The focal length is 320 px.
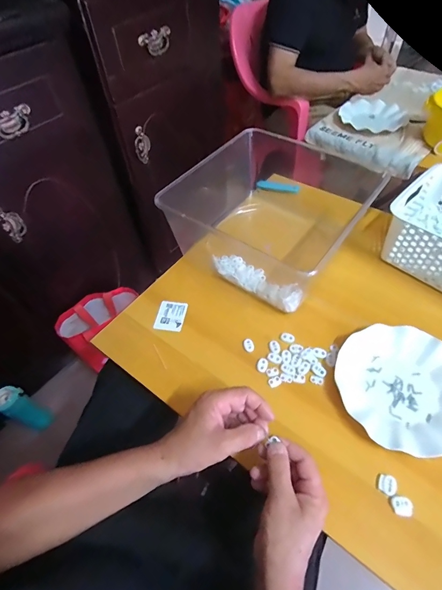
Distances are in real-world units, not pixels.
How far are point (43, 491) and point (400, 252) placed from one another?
2.045ft

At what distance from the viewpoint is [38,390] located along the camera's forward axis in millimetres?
986

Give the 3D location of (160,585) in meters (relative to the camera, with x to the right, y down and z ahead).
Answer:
(-0.072, 0.342, 0.377)

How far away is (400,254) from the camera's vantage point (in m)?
0.573

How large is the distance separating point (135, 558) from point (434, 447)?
395mm

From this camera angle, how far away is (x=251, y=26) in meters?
1.168

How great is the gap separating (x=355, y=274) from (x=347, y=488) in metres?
0.353

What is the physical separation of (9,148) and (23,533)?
0.624 metres

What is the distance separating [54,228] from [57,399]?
1.827 feet

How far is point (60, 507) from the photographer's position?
0.326 m

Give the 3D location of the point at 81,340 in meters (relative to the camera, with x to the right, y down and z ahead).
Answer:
(-0.379, 0.123, 0.869)

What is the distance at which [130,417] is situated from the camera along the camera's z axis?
0.500 metres

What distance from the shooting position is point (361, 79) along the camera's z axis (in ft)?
3.359

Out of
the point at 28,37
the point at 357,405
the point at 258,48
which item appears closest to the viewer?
the point at 357,405

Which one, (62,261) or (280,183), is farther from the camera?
(62,261)

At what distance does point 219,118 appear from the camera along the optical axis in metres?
1.047

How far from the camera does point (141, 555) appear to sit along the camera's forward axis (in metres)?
0.392

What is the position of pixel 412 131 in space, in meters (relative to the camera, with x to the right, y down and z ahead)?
(0.524, -0.446, 0.878)

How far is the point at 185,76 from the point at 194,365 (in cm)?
76.9

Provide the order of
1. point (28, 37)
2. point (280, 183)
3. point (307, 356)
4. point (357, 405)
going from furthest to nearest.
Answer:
point (280, 183)
point (28, 37)
point (307, 356)
point (357, 405)

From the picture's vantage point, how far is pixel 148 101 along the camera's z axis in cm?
78.2

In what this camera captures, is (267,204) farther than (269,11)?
No

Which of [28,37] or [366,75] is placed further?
[366,75]
